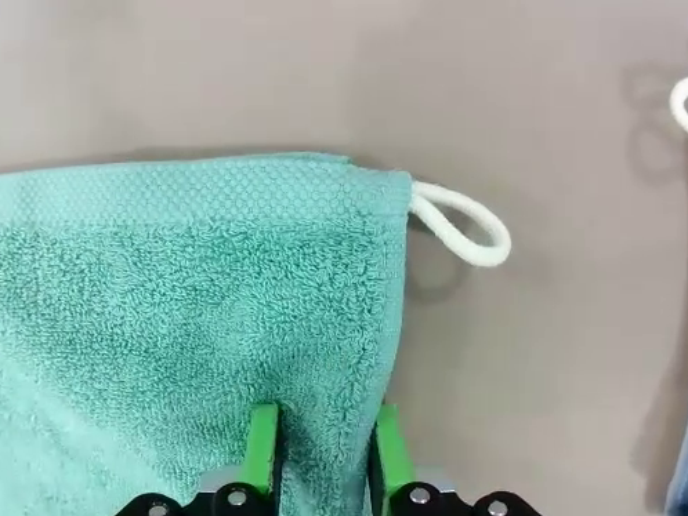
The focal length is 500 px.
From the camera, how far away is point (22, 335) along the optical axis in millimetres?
138

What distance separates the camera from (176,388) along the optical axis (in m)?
0.140

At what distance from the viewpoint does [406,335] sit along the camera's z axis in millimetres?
153

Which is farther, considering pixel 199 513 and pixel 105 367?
pixel 105 367

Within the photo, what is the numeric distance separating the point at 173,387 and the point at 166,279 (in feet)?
0.107

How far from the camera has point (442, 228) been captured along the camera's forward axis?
142 millimetres

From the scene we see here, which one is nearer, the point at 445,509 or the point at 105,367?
the point at 445,509

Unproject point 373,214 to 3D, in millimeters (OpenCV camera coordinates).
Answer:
(8, -12, 136)

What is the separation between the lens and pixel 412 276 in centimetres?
15.0

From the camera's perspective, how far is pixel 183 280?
0.137 meters

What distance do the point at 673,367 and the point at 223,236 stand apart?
16.1 cm

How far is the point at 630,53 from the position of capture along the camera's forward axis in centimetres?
14.0

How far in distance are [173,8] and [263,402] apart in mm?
126

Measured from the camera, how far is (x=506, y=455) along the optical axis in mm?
157

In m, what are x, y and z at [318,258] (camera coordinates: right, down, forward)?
(-0.007, 0.000, 0.135)

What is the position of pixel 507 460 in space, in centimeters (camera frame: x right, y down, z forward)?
(5.7, 6.9, 15.7)

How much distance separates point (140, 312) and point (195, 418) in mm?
36

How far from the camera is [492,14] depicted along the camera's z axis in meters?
0.140

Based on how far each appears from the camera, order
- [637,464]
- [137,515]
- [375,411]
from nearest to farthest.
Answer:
[137,515] → [375,411] → [637,464]

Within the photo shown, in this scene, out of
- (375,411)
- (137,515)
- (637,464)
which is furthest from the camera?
(637,464)

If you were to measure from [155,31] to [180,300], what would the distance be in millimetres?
87

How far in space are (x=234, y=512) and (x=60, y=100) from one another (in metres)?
0.140

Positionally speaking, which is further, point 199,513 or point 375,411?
point 375,411
